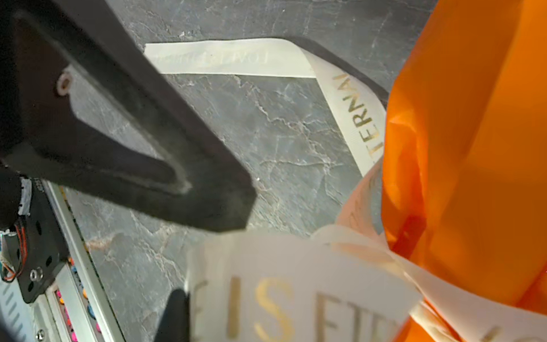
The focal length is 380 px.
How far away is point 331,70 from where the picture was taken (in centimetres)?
24.9

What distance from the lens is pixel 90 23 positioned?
2.65 inches

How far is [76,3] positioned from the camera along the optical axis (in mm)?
67

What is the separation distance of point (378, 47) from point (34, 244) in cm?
35.2

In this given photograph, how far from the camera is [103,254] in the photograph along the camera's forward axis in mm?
330

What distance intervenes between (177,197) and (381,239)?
13.4cm

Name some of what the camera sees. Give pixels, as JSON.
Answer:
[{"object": "ribbon", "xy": [290, 325]}]

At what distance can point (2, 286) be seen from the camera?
0.391m

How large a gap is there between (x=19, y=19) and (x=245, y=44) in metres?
0.218

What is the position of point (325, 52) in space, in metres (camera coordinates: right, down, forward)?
(0.033, -0.072, 0.252)

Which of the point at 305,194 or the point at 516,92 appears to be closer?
the point at 516,92

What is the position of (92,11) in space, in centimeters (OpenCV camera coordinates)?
(-3.7, -3.0, 6.9)

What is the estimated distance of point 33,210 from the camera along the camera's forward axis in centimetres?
36.6

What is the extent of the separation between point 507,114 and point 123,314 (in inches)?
11.93

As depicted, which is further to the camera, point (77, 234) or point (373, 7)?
point (77, 234)

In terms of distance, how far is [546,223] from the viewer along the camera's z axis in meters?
0.123

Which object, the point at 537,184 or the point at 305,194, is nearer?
the point at 537,184

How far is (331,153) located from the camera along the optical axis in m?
0.249
